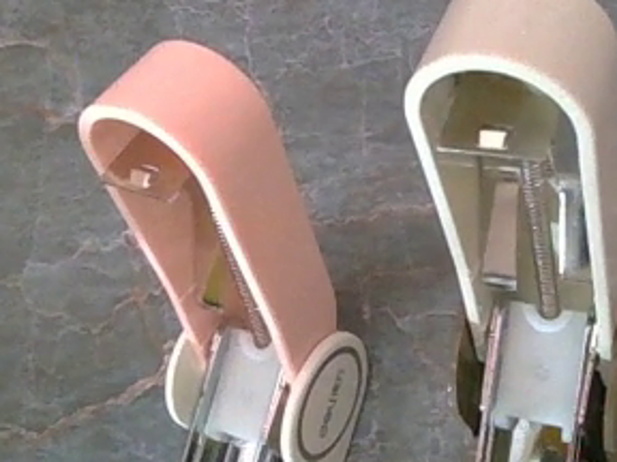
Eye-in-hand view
Work out whether the cream plastic mini stapler at (540, 129) or the pink plastic mini stapler at (241, 225) is the more distant one. Use a full sentence. Between the cream plastic mini stapler at (540, 129) and the pink plastic mini stapler at (241, 225), the greater distance from the camera belongs to the pink plastic mini stapler.
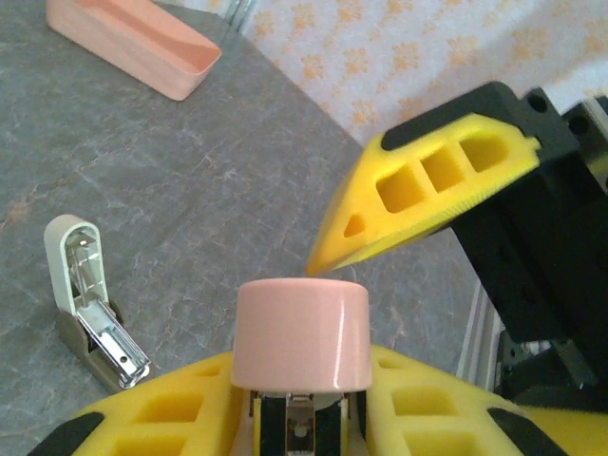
Work out whether the point at (37, 80) or the pink stapler at (302, 328) is the more distant one. Use a full sentence. Between the point at (37, 80) and the pink stapler at (302, 328), the greater distance from the camera belongs to the point at (37, 80).
